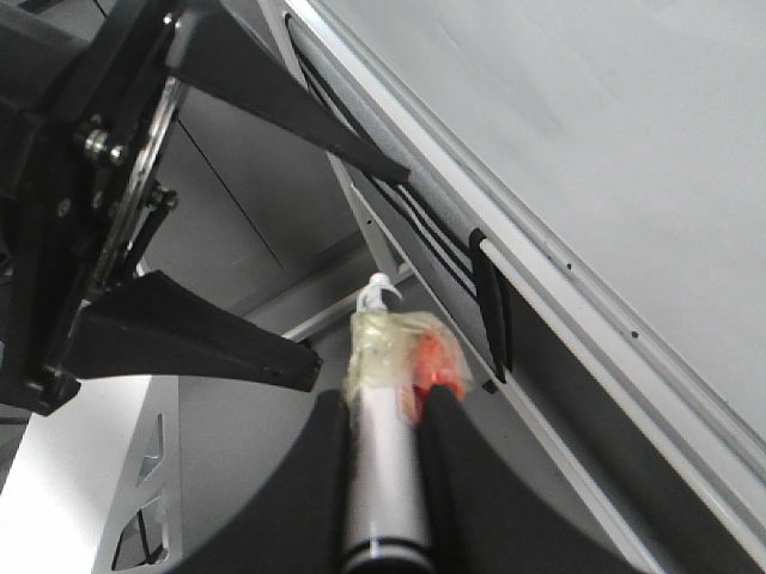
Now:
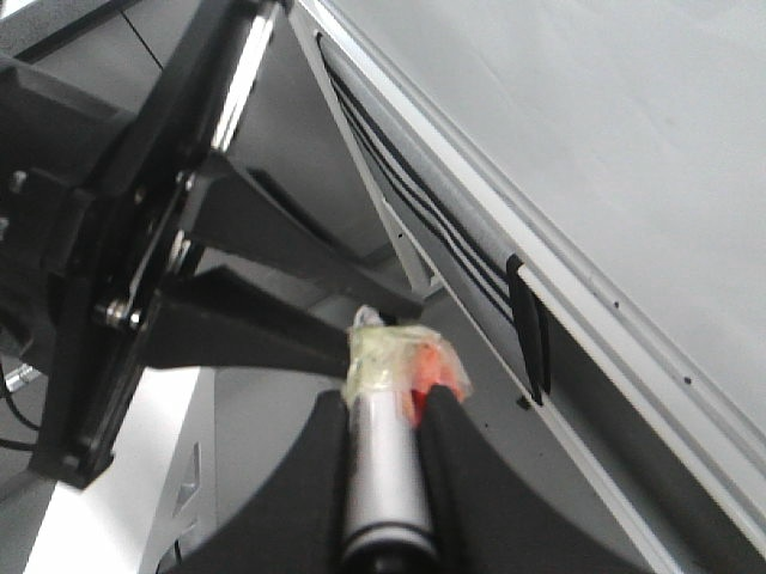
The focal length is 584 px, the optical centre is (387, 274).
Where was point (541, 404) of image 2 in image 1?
[504, 382]
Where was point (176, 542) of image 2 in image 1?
[140, 512]
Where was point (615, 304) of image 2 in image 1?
[568, 265]
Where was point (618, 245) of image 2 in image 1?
[569, 205]
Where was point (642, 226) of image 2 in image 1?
[590, 183]
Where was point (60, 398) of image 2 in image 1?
[21, 327]
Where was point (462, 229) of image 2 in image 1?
[427, 206]
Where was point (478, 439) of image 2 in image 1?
on the gripper
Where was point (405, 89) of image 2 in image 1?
[371, 64]
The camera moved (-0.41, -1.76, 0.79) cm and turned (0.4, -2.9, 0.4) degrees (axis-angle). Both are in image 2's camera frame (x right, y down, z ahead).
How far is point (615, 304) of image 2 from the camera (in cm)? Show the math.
In image 1: (568, 265)
Lens distortion: small
Corrected for the turn = (568, 265) rotated by (-0.4, 2.9, -0.4) degrees = (601, 268)
Disparity in y = 268 − 304 = -36 px
Pixels from centre = 268 − 274 = -6 px
Depth = (focal length × move down − pixels from centre × move ahead) ÷ disparity = (584 × (-1.76) − (-6) × 0.79) ÷ (-36) = (-1027.84 − (-4.74)) ÷ (-36) = -1023.1 ÷ (-36) = 28.4 cm
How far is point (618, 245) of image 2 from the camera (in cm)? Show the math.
In image 1: (569, 205)
Lens distortion: small
Corrected for the turn = (569, 205) rotated by (-0.4, 2.9, -0.4) degrees = (601, 207)
Disparity in y = 207 − 245 = -38 px
Pixels from centre = 207 − 274 = -67 px
Depth = (focal length × move down − pixels from centre × move ahead) ÷ disparity = (584 × (-1.76) − (-67) × 0.79) ÷ (-38) = (-1027.84 − (-52.93)) ÷ (-38) = -974.91 ÷ (-38) = 25.7 cm
